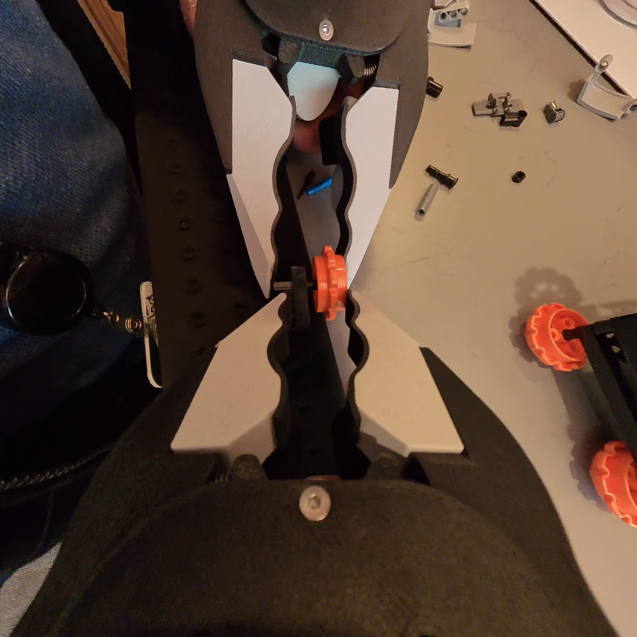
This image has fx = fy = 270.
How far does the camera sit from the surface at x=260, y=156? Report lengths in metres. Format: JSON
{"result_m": 0.119}
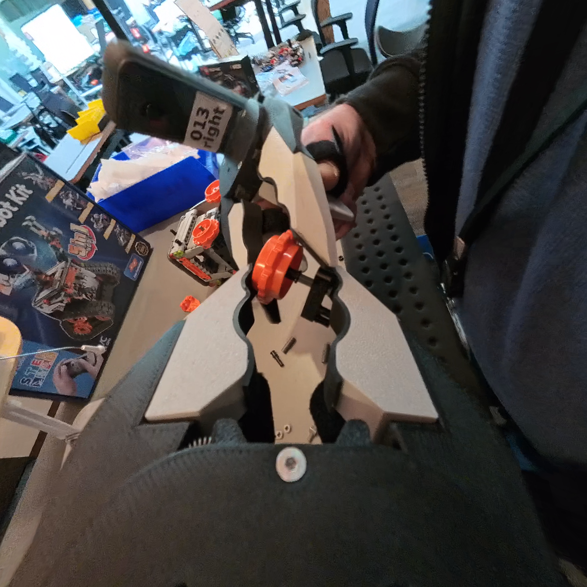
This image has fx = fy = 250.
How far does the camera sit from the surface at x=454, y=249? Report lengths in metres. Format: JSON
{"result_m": 0.210}
